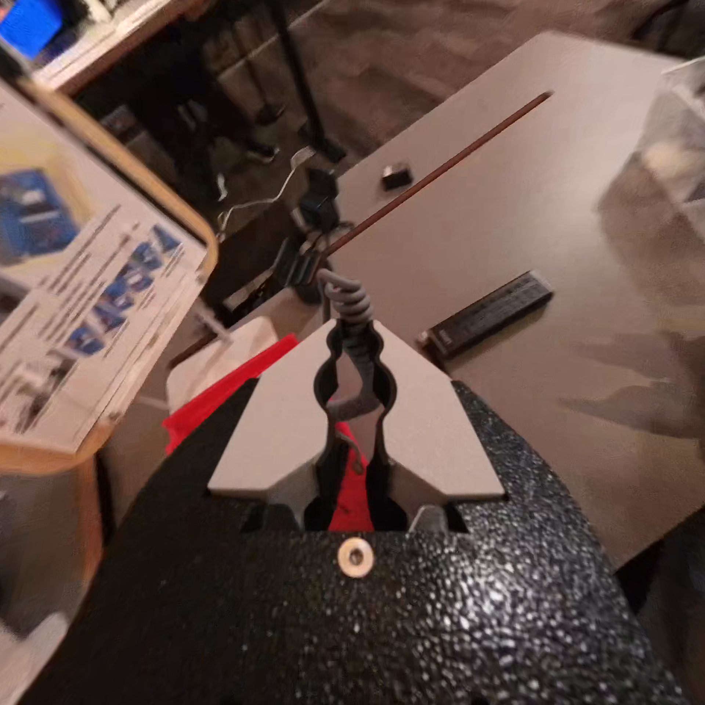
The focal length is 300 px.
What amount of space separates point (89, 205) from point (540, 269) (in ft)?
1.879

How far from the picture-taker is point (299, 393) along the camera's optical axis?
90 mm

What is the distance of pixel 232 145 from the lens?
2277mm

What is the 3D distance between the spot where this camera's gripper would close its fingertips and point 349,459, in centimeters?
27.3

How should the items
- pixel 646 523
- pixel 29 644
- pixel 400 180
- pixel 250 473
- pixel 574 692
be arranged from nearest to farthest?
pixel 574 692 < pixel 250 473 < pixel 646 523 < pixel 29 644 < pixel 400 180

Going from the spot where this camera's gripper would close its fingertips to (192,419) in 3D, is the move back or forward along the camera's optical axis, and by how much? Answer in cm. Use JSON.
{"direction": "forward", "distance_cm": 26.1}

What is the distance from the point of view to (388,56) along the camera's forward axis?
215.3 cm

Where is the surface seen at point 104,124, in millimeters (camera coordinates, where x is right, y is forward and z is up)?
(-2195, 2614, 2017)

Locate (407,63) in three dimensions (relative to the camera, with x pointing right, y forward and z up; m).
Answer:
(0.378, 2.049, 2.001)

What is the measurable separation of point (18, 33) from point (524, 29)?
8.329 ft

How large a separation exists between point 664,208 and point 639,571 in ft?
1.586

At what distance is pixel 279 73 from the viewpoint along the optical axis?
8.408ft

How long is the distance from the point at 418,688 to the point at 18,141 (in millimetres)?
456

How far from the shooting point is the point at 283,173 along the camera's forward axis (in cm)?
196.8

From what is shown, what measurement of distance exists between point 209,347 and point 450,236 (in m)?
0.482

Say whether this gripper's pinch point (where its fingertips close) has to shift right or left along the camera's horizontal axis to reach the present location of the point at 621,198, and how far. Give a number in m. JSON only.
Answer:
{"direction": "right", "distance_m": 0.407}

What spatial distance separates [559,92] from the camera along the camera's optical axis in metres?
0.568

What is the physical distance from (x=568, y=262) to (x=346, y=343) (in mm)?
447

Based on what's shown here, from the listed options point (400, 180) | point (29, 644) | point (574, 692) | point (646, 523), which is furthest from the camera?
point (400, 180)

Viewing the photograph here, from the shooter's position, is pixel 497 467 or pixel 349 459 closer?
pixel 497 467

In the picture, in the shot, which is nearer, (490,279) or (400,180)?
(490,279)

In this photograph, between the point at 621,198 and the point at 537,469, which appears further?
the point at 621,198

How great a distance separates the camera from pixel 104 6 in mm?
1210

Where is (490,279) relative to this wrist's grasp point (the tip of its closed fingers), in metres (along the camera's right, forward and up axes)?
(0.212, 0.305, 0.098)

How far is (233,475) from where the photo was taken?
67mm

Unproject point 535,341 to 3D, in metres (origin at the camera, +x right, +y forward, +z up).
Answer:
(0.248, 0.401, 0.015)

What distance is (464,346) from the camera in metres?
0.410
